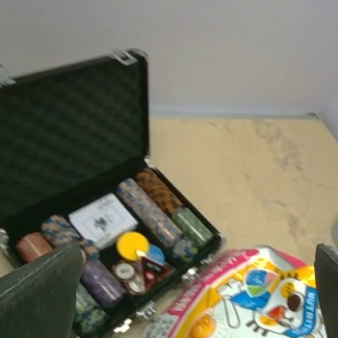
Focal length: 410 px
Camera distance of the point at (327, 95)? No need to be exact. 1101 mm
Estimate the distance that separates the point at (317, 310) and the point at (327, 95). No need to be exact. 766 mm
Is the point at (208, 109) less than 1500 mm away from where the picture was taken? Reply YES or NO. YES
At what distance from the camera does the point at (285, 146) appear? No need to be exact. 1004 mm
how far is it the point at (252, 47) to the point at (55, 240)
No need to be exact. 579 mm
Camera distance of the point at (55, 240)? No need to be exact. 632 mm
depth of the point at (176, 20)
No need to be exact. 802 mm
Of the point at (317, 310) and the point at (252, 47), is the latter farther from the camera? Reply YES or NO. YES
